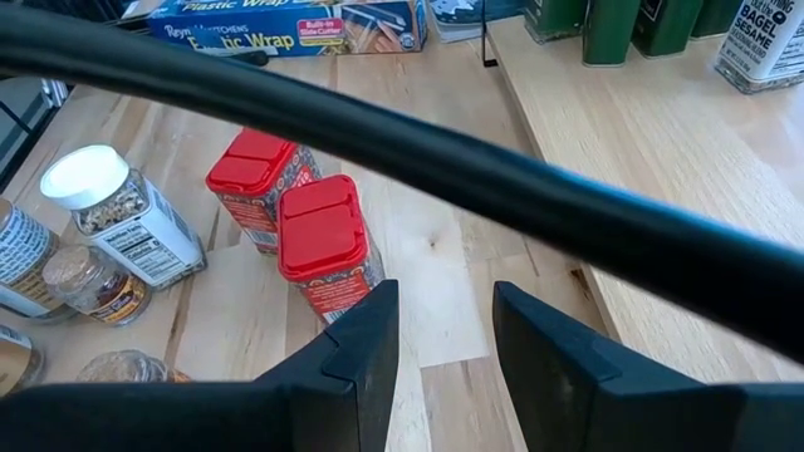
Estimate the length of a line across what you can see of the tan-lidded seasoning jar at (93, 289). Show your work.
Physical size ≈ 4.1 cm
Opposite edges: (79, 312), (112, 258)
Apparent size = √((112 - 79)² + (312 - 258)²) = 63 px
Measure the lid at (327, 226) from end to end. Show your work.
Physical size ≈ 4.6 cm
Opposite edges: (279, 238), (360, 218)
Apparent size = √((360 - 279)² + (238 - 218)²) = 83 px
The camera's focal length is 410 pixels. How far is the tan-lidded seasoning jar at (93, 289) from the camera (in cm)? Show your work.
Depth = focal length × physical size / apparent size = 410 × 4.1 / 63 = 26.7 cm
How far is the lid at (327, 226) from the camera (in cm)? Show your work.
Depth = focal length × physical size / apparent size = 410 × 4.6 / 83 = 22.7 cm
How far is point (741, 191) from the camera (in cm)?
24.1
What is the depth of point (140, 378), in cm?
21.3
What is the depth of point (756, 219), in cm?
22.8
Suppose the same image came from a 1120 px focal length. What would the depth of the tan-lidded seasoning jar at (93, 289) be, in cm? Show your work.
Depth = focal length × physical size / apparent size = 1120 × 4.1 / 63 = 72.9 cm
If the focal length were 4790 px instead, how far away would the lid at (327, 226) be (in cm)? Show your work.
Depth = focal length × physical size / apparent size = 4790 × 4.6 / 83 = 265.5 cm
